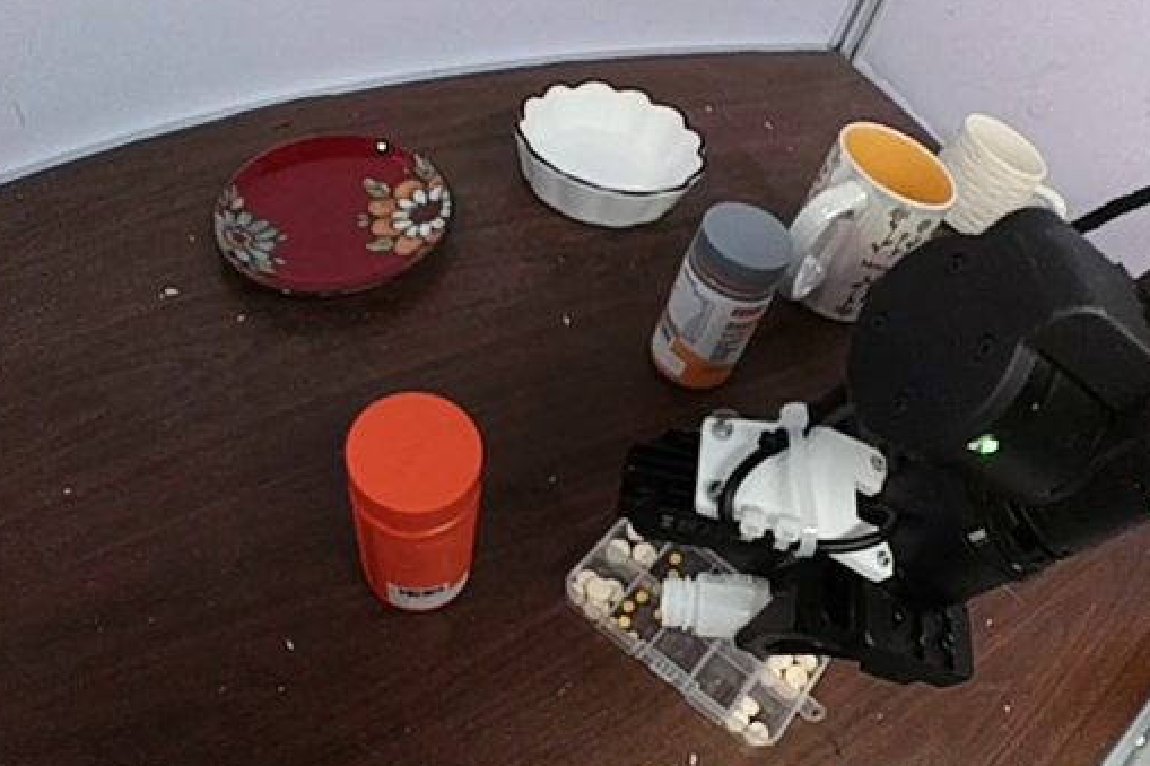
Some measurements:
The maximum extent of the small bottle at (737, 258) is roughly 4.5 inches.
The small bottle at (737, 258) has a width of 1.9 inches.
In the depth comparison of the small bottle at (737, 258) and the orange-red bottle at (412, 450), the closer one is the orange-red bottle.
